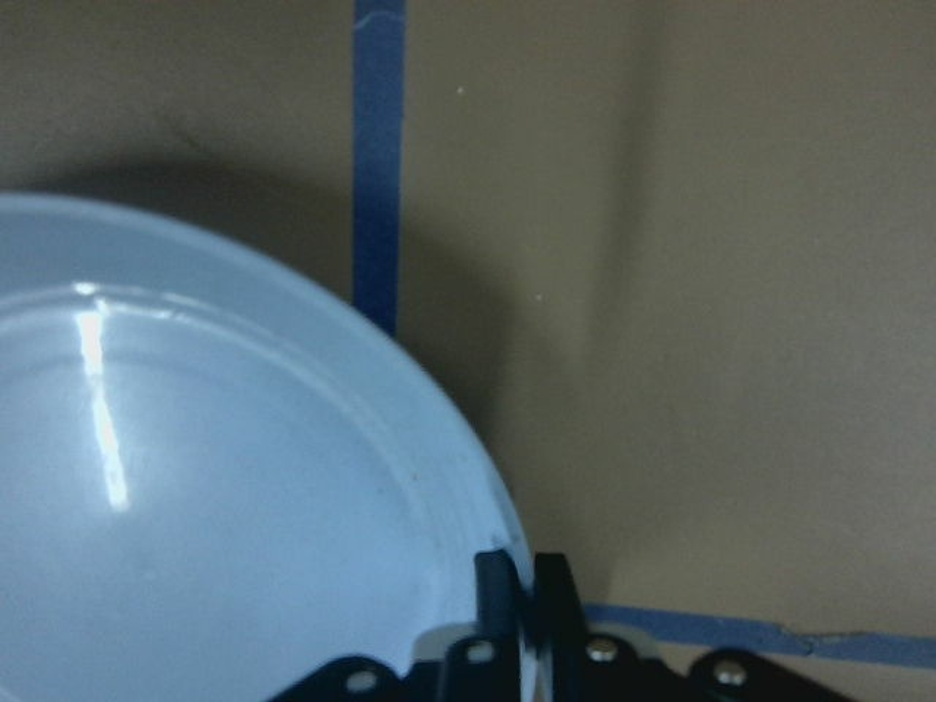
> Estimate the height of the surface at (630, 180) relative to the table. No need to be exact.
It's 0 cm up.
